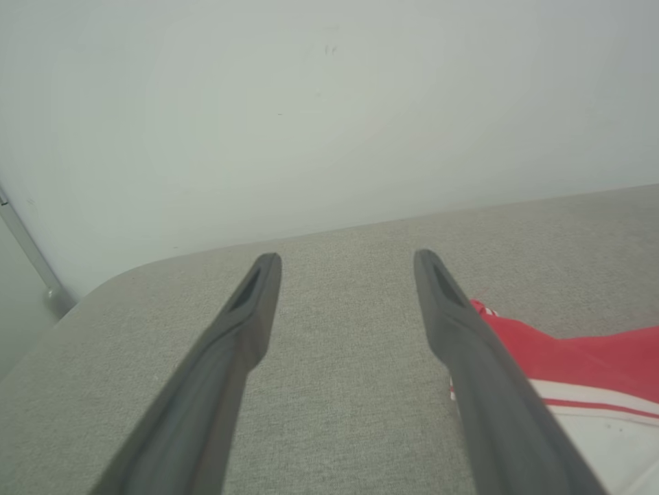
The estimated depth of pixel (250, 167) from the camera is 65.1 cm.
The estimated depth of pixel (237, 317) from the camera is 8.7 cm.
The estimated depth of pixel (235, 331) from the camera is 8.4 cm.
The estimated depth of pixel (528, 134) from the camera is 61.6 cm.
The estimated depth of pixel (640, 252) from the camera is 32.0 cm.
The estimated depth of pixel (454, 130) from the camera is 61.3 cm.
